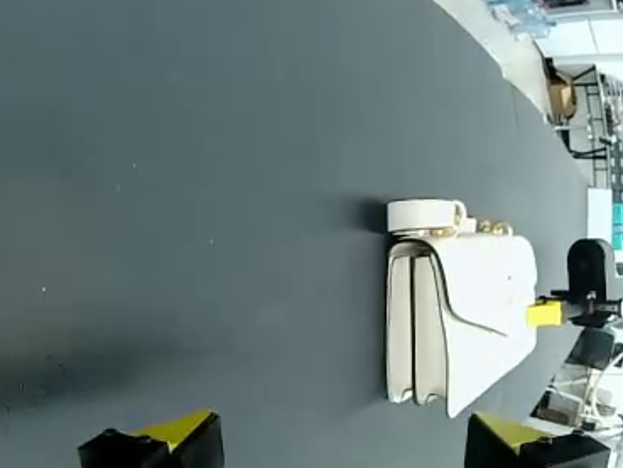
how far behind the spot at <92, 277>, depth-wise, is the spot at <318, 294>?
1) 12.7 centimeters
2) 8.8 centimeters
2) 8.8 centimeters
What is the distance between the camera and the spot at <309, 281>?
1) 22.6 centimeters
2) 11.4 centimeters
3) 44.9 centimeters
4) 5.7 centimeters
1) 22.6 centimeters
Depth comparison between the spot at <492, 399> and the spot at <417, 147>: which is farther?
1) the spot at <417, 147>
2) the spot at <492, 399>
2) the spot at <492, 399>
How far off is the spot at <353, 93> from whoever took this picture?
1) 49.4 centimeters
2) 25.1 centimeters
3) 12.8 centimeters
2) 25.1 centimeters
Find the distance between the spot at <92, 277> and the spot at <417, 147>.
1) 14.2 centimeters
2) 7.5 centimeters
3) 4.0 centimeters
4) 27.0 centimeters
4) 27.0 centimeters
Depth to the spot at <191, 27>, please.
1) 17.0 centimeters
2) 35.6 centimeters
1) 17.0 centimeters
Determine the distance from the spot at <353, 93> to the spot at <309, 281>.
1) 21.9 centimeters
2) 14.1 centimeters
2) 14.1 centimeters
